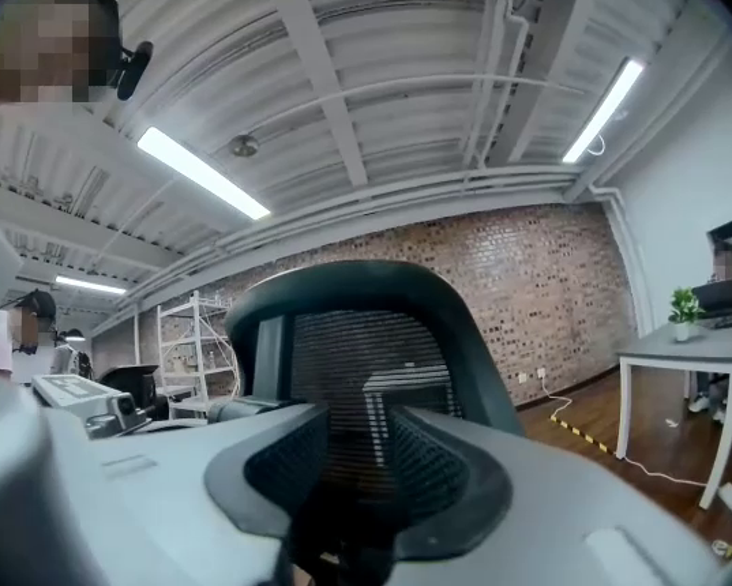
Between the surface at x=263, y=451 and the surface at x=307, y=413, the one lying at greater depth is the surface at x=307, y=413.
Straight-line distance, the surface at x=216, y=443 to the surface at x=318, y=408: 0.051 m.
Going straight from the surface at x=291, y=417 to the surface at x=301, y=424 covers 0.005 m.
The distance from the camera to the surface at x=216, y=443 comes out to 0.047 m.
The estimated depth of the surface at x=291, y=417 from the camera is 0.075 m.
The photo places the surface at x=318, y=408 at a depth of 0.091 m.
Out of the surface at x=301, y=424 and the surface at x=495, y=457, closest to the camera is the surface at x=495, y=457.
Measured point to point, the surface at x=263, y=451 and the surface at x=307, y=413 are 0.031 m apart.
